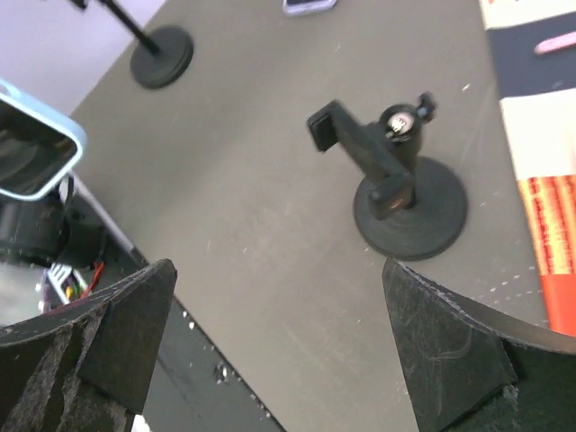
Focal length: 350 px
(1) In this photo, does the point at (436, 254) lie less than 700 millimetres from the point the shot was taken from?
(1) No
(2) Yes
Solution: 2
(2) How far from the camera would you say the point at (203, 229) is?
(1) 1019 millimetres
(2) 448 millimetres
(3) 297 millimetres
(4) 676 millimetres
Solution: 2
(3) i need the depth for the point at (545, 277)
(1) 304 millimetres
(2) 465 millimetres
Solution: 1
(4) How far is the point at (274, 188) from where the picture was taken?
(1) 150 millimetres
(2) 213 millimetres
(3) 431 millimetres
(4) 303 millimetres
Solution: 3
(5) Is it the case that the point at (415, 407) is closer to the camera than the point at (512, 156)?
(1) No
(2) Yes
Solution: 2
